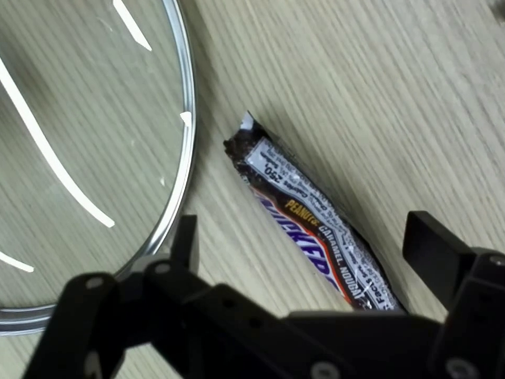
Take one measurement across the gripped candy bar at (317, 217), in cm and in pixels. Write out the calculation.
Real span ~ 2.4 cm
Edge pixels: (293, 240), (332, 205)
Apparent span = sqrt((332 - 293)**2 + (240 - 205)**2) = 52 px
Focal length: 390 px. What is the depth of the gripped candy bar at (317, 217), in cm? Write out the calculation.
Distance = focal length * real span / apparent span = 390 * 2.4 / 52 = 18.0 cm
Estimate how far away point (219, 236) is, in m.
0.21
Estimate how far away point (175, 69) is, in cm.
19.8
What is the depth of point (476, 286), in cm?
9.6
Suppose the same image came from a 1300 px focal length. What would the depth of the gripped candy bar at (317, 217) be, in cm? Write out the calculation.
Distance = focal length * real span / apparent span = 1300 * 2.4 / 52 = 60.0 cm
